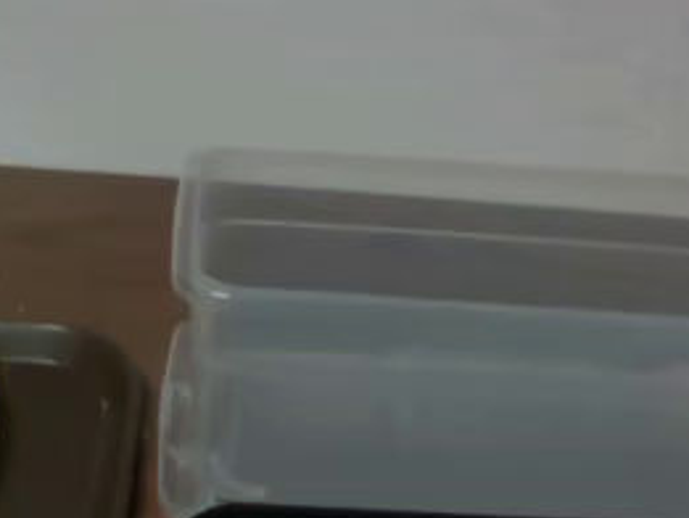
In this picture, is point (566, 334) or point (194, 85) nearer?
point (566, 334)

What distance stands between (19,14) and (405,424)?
1.287 ft

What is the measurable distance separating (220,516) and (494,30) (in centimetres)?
41.4

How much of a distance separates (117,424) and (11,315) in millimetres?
106

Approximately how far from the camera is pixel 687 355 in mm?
308

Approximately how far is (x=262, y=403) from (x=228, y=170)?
113mm

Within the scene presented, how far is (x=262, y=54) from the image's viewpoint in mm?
578

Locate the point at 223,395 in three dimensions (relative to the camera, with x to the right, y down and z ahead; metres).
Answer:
(-0.045, 0.050, 0.309)

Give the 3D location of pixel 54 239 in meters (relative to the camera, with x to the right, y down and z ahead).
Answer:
(-0.177, -0.013, 0.503)

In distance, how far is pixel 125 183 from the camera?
0.587 metres

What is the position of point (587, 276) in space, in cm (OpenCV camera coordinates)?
(11.0, 0.9, 42.7)

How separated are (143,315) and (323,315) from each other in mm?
189

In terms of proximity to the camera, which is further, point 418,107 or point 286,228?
point 418,107

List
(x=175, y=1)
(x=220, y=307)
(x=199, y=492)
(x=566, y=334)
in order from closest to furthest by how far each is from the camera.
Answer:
(x=220, y=307), (x=566, y=334), (x=199, y=492), (x=175, y=1)

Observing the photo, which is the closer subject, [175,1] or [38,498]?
[38,498]

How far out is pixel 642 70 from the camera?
0.610 meters

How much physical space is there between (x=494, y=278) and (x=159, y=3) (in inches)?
11.44

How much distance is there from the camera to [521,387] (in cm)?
31.2

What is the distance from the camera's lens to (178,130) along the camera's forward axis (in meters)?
0.595

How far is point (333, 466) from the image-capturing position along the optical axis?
332 millimetres

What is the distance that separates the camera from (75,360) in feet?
1.275

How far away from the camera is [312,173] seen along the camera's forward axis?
0.392m

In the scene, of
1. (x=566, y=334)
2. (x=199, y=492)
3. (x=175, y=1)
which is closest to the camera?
(x=566, y=334)
